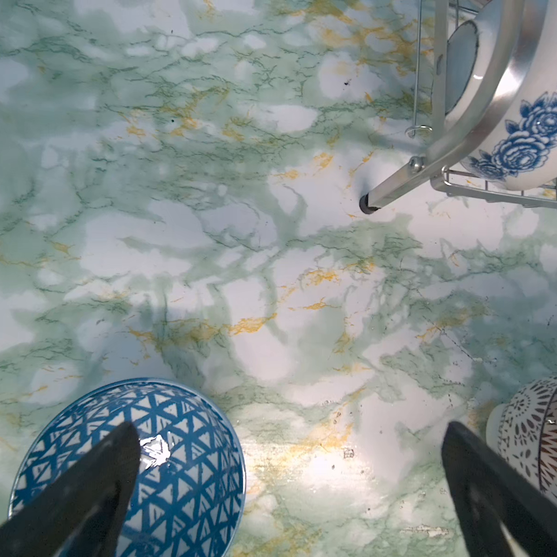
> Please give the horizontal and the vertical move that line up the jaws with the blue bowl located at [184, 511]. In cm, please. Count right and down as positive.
-6.6, 14.4
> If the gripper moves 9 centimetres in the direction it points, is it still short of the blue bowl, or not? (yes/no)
No.
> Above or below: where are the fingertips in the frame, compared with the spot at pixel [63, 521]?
Above.
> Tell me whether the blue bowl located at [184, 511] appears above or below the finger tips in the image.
Below.
